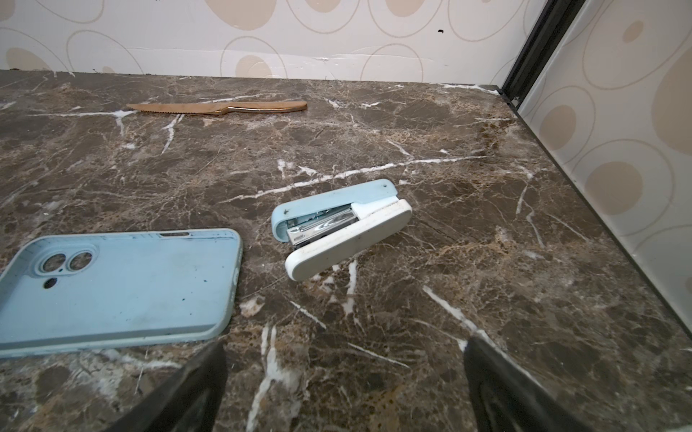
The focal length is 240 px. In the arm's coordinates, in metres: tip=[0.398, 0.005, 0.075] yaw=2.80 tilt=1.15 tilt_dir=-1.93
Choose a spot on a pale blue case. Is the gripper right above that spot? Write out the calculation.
Pale blue case: pixel (152, 291)
Spot straight below the gripper: (339, 378)
Error right in the image ~ -0.129 m
Error up in the image ~ 0.047 m
Image right, in the arm's axes = (cos(yaw), sin(yaw)) = (cos(2.80), sin(2.80)) = (-0.942, 0.335)
Image up, in the arm's axes = (-sin(yaw), cos(yaw)) = (-0.335, -0.942)
Move = error right * image right + error up * image up = -0.129 * (-0.942, 0.335) + 0.047 * (-0.335, -0.942) = (0.106, -0.087) m
New position = tip + move = (0.398, 0.005) + (0.106, -0.087) = (0.504, -0.082) m
Distance to move = sqrt(0.106**2 + (-0.087)**2) = 0.137 m
Lined up (within 0.02 m)? 0.137 >= 0.02, so no
